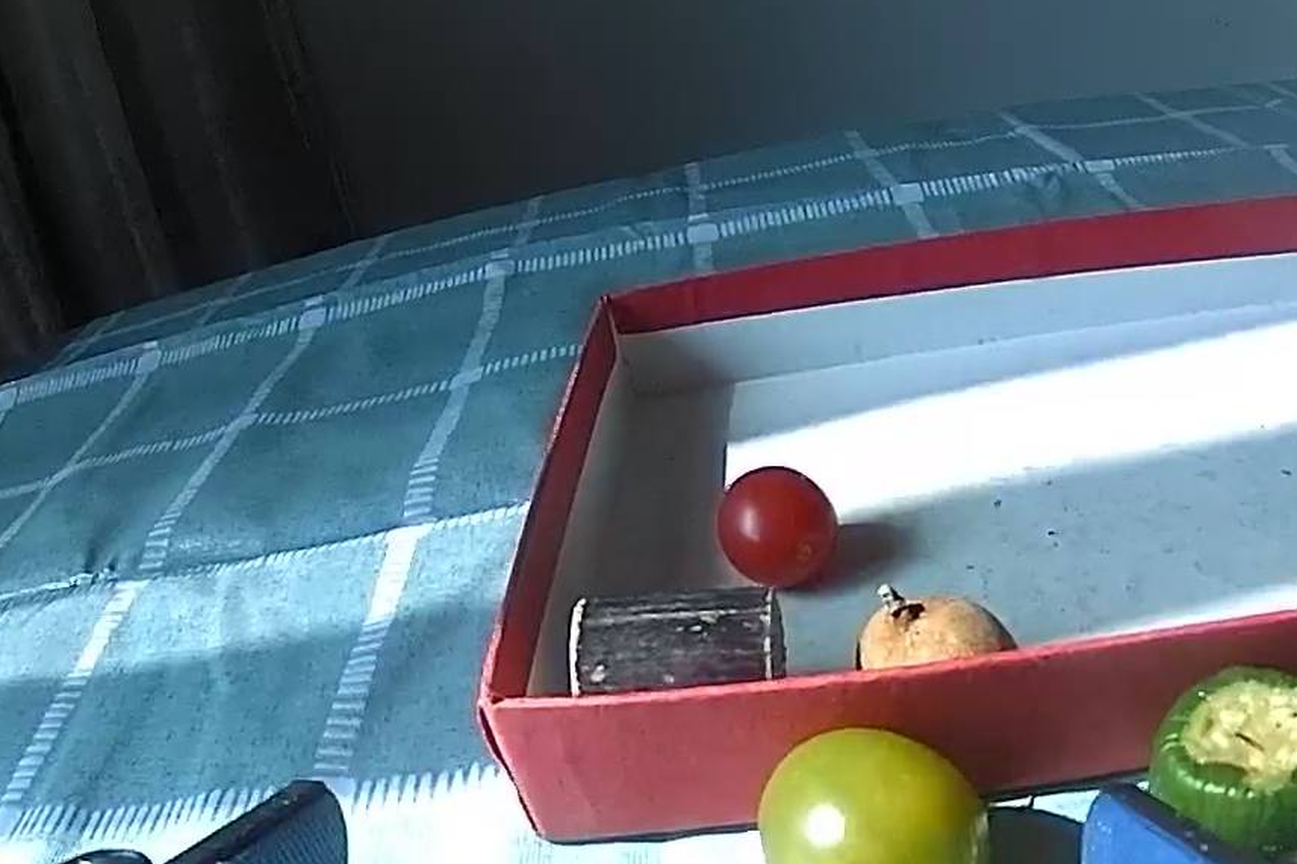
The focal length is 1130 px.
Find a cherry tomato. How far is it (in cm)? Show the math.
Location: (777, 524)
Opposite edges: (718, 527), (836, 527)
Size in the image = 836 - 718 = 118 px
True size ≈ 2.5 cm
Depth = focal length · true size / size in the image = 1130 · 2.5 / 118 = 23.9 cm
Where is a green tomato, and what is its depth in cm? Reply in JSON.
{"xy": [878, 845], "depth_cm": 14.7}
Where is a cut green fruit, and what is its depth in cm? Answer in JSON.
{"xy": [1256, 757], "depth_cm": 14.8}
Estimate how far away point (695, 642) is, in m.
0.183
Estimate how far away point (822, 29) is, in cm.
107.9
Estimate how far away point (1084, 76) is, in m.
1.048
